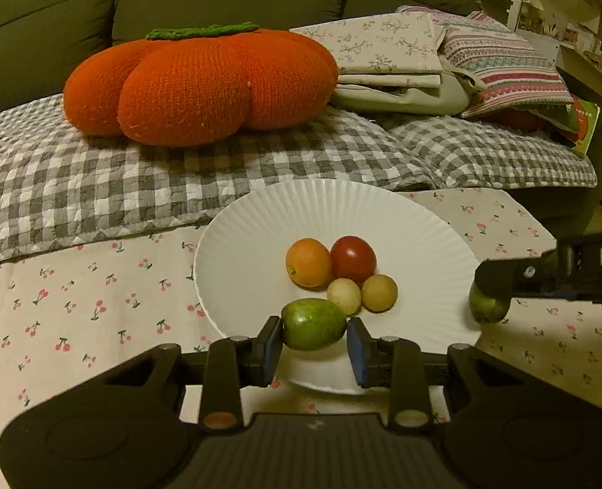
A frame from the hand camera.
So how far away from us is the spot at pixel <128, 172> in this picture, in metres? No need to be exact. ~0.28 metres
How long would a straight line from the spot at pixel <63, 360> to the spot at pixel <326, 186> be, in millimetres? ~269 millimetres
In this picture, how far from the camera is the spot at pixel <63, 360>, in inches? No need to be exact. ~7 inches
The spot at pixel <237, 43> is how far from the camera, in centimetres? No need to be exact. ~29 centimetres
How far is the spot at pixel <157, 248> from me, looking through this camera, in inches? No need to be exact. ~11 inches
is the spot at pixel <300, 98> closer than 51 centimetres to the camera yes
